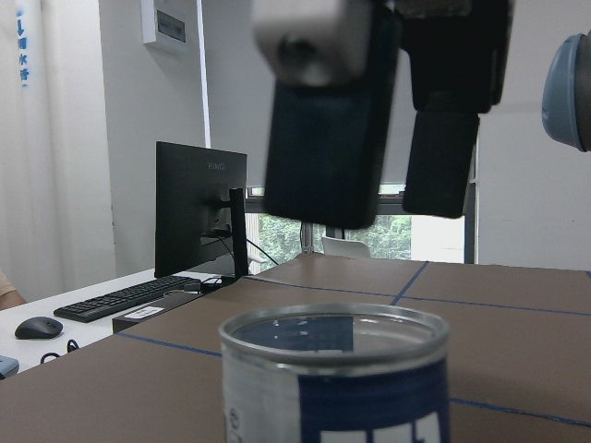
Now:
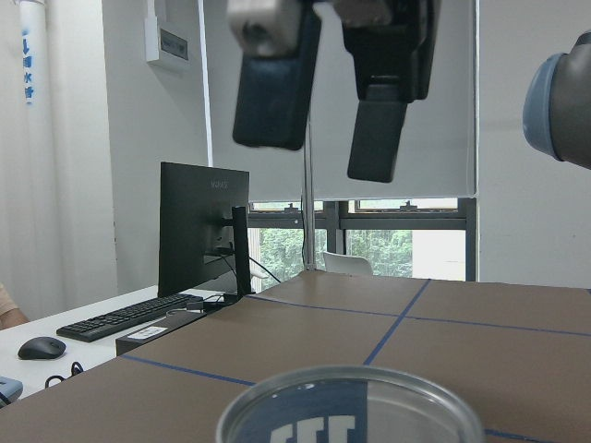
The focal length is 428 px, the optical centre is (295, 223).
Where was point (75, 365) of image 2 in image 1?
[70, 342]
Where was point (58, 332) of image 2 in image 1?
[55, 313]
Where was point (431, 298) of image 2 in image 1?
[429, 279]
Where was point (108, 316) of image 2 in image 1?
[105, 297]
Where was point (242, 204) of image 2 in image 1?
[239, 186]
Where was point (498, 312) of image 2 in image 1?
[495, 292]
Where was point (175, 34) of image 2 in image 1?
[172, 16]
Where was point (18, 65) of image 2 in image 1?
[13, 46]
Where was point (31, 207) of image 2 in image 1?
[28, 191]
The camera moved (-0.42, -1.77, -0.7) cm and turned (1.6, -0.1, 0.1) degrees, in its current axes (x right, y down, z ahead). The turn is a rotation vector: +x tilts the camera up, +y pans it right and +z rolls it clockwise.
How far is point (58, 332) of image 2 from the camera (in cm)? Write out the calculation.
Same point in image 1: (55, 313)
Lens distortion: small
Without the rotation = (55, 313) rotated by (-1.6, 0.1, -0.1) degrees = (55, 326)
Disparity in y = 326 - 332 = -6 px, too small to triangulate
Depth: about 114.5 cm
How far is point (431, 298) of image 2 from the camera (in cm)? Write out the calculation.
Same point in image 1: (429, 279)
Lens distortion: small
Without the rotation = (429, 279) rotated by (-1.6, 0.1, -0.1) degrees = (430, 291)
Disparity in y = 291 - 298 = -7 px, too small to triangulate
Depth: about 104.4 cm
